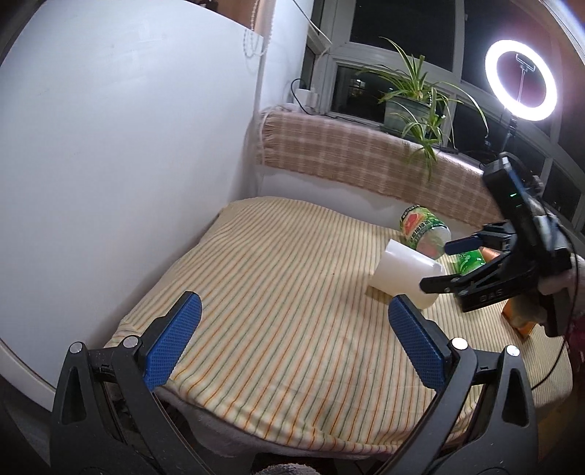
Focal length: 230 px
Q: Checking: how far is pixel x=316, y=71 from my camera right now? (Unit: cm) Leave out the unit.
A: 96.0
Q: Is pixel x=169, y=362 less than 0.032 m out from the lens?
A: no
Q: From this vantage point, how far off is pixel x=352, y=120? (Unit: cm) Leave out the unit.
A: 107.5
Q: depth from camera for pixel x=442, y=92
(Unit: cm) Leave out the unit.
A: 83.7
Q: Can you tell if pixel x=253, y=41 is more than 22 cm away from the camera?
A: yes
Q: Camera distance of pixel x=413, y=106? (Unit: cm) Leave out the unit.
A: 46.4
